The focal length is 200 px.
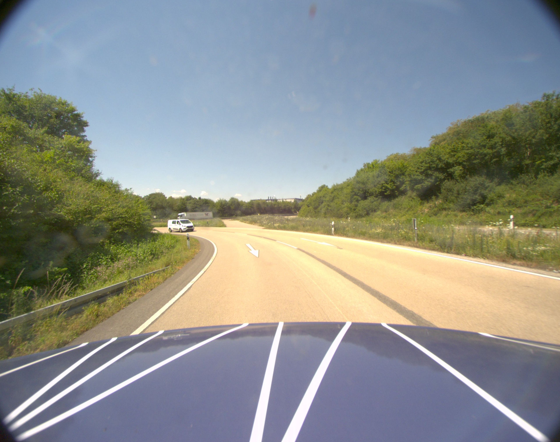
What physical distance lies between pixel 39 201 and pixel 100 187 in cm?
960

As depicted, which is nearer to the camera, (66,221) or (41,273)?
(41,273)

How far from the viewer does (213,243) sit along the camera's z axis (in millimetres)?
15580

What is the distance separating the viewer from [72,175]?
489 inches

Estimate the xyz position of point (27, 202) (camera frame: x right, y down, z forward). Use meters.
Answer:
(-7.35, -0.52, 5.89)

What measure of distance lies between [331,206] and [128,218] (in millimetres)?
50343

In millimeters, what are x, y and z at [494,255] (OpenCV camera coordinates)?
(6621, 1061, 6082)

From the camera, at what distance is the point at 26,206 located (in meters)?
5.79

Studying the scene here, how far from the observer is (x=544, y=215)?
643 inches

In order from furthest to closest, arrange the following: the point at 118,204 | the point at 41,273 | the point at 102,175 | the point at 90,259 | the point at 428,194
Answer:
the point at 428,194 > the point at 102,175 > the point at 118,204 > the point at 90,259 > the point at 41,273

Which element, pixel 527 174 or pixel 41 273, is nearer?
pixel 41 273

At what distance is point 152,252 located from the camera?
10.1 meters

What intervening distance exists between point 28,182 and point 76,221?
1784 mm

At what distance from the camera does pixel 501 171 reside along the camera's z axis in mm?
22967

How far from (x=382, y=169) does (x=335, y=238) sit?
3675 cm

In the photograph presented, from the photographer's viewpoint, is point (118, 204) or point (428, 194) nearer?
point (118, 204)

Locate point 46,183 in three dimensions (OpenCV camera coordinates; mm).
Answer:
(-10345, -1644, 8971)

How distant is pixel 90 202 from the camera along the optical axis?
914cm

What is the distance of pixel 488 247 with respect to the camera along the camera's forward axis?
7.01 metres

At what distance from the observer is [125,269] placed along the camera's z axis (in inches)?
298

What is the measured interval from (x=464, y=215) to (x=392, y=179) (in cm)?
1665

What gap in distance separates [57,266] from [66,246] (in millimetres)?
1412

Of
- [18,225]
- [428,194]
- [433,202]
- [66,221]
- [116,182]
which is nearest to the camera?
[18,225]
